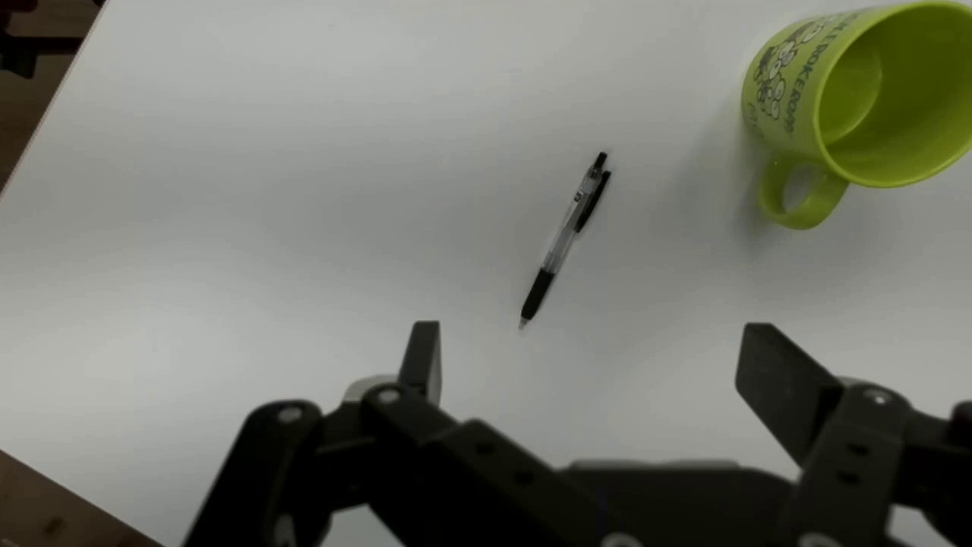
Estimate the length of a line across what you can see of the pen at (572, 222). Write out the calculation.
True size ≈ 13.5 cm
Edge pixels: (519, 326), (605, 160)
Size in pixels = √((605 − 519)² + (326 − 160)²) = 187 px
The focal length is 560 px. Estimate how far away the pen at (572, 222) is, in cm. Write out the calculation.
Depth = focal length × true size ÷ size in pixels = 560 × 13.5 ÷ 187 = 40.4 cm
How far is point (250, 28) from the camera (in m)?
0.344
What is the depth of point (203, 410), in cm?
45.5
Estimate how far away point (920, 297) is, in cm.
39.8
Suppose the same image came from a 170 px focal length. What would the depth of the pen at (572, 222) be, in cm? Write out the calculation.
Depth = focal length × true size ÷ size in pixels = 170 × 13.5 ÷ 187 = 12.3 cm
